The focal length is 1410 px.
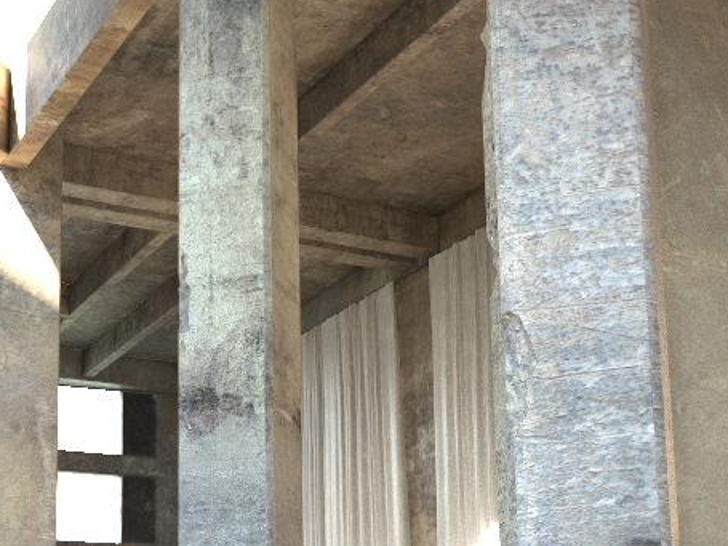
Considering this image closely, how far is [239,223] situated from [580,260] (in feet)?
6.41

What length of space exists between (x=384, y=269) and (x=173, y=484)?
862 centimetres

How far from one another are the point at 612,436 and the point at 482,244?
17.4 metres

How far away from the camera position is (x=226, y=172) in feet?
15.7

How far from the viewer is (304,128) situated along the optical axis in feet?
57.9

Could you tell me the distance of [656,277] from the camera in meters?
2.99

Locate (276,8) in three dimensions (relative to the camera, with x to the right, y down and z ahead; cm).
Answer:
(-30, -89, 505)

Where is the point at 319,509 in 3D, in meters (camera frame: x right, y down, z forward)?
(-0.76, 3.95, 23.31)

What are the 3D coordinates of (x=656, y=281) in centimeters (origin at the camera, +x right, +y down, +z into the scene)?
(62, 2, 298)

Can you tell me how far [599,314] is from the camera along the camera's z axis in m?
2.93

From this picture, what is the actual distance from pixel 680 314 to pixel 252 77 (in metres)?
1.73

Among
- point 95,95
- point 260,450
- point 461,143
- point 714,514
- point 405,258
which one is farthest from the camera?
point 405,258

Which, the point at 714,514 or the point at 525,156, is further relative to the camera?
the point at 714,514

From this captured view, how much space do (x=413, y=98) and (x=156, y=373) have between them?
12424mm

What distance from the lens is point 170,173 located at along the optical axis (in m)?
19.7

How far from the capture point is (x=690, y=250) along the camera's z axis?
13.4 ft

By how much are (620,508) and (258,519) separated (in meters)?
1.83

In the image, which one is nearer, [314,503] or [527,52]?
[527,52]

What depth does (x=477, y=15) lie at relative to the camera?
16.1 meters

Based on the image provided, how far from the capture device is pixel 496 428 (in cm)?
432

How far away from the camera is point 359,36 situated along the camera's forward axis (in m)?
16.5

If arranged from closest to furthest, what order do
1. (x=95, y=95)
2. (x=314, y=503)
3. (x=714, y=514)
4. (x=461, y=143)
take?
(x=714, y=514) → (x=95, y=95) → (x=461, y=143) → (x=314, y=503)

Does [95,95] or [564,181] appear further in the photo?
[95,95]
